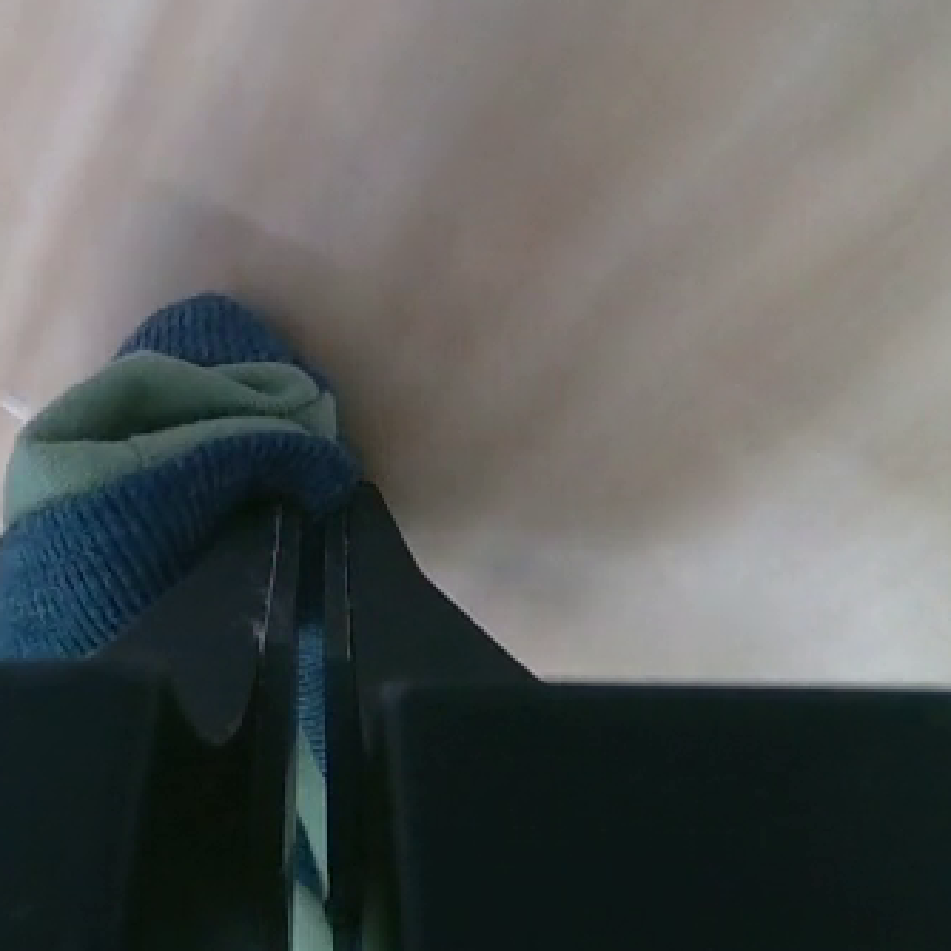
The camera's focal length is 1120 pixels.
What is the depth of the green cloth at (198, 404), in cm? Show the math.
Actual size ≈ 3.5 cm
Endpoints: (12, 455), (306, 375)
Apparent size = √((306 - 12)² + (455 - 375)²) = 305 px
Depth = focal length · actual size / apparent size = 1120 · 3.5 / 305 = 12.9 cm
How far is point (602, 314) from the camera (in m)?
0.122
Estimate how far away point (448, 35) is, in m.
0.115
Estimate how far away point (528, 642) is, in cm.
14.9
